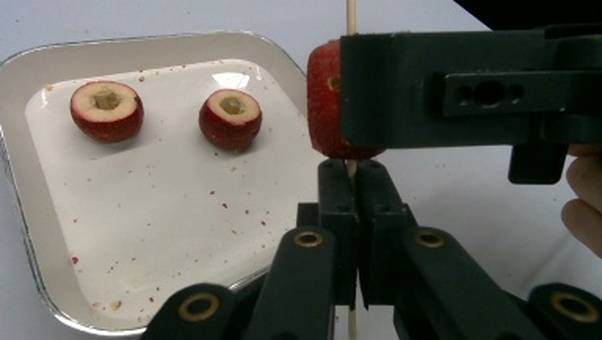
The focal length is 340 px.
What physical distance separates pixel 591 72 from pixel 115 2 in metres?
0.271

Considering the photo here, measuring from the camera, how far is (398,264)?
0.070 meters

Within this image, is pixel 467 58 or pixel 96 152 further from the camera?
pixel 96 152

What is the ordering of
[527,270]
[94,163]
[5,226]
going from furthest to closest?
[527,270], [94,163], [5,226]

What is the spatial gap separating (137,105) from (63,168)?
4.1cm

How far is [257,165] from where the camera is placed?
0.592ft

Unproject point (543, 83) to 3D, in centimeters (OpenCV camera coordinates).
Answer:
(4.7, -1.7, 6.3)

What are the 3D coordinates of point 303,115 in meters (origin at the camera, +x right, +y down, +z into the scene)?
(0.002, -0.035, 0.215)

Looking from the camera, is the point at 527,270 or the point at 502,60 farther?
the point at 527,270

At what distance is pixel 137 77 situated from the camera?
0.643 ft

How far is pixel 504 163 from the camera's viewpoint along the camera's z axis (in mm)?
248

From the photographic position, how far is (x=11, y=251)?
13.0 centimetres

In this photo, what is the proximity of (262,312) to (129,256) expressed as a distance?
106mm

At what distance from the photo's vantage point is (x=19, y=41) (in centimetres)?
19.2

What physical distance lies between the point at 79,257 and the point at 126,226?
19mm

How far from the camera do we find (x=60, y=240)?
13.3 centimetres

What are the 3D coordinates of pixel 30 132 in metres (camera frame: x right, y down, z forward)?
(-0.123, -0.017, 0.158)

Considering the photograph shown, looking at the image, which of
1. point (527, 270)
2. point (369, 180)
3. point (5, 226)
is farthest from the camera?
point (527, 270)

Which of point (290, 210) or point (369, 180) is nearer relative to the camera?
point (369, 180)

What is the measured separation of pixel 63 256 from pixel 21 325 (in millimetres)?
24

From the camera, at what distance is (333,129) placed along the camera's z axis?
3.25 inches

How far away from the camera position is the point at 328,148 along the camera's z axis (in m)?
0.087

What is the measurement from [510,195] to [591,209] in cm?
12.2
